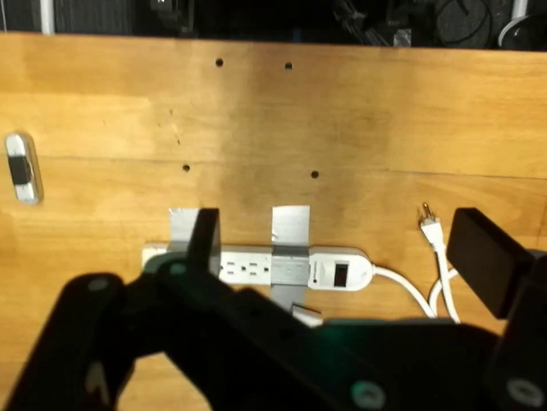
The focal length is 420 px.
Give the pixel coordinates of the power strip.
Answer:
(257,265)

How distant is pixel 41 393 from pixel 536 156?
1.894 feet

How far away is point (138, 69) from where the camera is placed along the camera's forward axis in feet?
1.656

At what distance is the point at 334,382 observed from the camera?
0.069 metres

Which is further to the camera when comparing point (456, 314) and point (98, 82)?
point (456, 314)

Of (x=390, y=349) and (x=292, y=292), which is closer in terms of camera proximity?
(x=390, y=349)

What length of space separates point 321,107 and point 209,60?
146 mm

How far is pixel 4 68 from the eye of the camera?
1.672 feet

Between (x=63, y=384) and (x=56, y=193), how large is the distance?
534mm

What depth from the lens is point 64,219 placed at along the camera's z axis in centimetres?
55.3

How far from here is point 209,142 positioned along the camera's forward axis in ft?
1.720

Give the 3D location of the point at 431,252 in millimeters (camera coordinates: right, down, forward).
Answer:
(206, 61, 549)

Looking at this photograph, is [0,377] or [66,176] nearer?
[66,176]

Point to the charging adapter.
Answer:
(308, 317)

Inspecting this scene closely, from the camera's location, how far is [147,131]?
52.3 cm

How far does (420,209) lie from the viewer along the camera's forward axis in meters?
0.535

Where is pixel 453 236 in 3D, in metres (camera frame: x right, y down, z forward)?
(0.069, 0.012, 0.162)

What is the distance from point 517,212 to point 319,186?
0.251 m

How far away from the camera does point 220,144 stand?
1.722 ft
